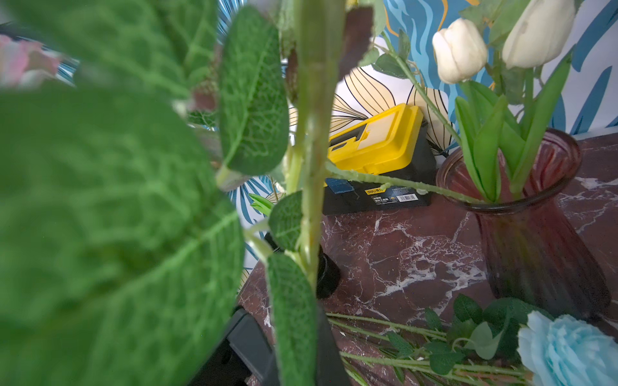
Q1. Is the gap between the camera and pixel (338, 288) smaller than 70 centimetres?
(A) Yes (B) No
A1. A

Q2. What's the z-distance of pixel (378, 202) from the camera?
(A) 29.7 centimetres (B) 55.1 centimetres
A2. B

Q3. what depth is pixel (334, 87) at
(A) 11.7 centimetres (B) 6.4 centimetres (C) 21.2 centimetres
A3. B

Q4. In this image, which is closer: pixel (397, 241) or pixel (550, 155)?
(A) pixel (550, 155) (B) pixel (397, 241)
A4. A

Q5. Which of these is closer to the viewer: pixel (557, 343) or pixel (387, 192)?
(A) pixel (557, 343) (B) pixel (387, 192)
A5. A

Q6. Quick check: how far is pixel (378, 202) from pixel (557, 343)?
(A) 28.3 centimetres (B) 19.9 centimetres (C) 40.1 centimetres
A6. C

